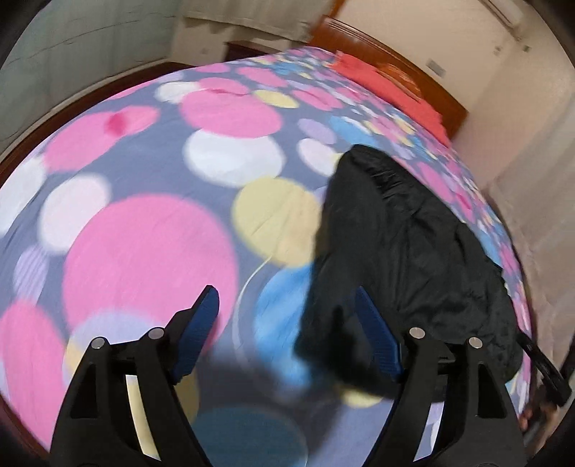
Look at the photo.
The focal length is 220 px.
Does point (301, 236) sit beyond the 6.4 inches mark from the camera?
Yes.

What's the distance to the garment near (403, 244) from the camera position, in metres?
0.209 metres.

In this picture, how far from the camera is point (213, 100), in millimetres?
295 millimetres.

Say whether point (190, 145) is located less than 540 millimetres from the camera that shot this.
Yes.

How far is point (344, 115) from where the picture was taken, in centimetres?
50.9 centimetres.

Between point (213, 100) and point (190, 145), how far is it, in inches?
5.3 inches.

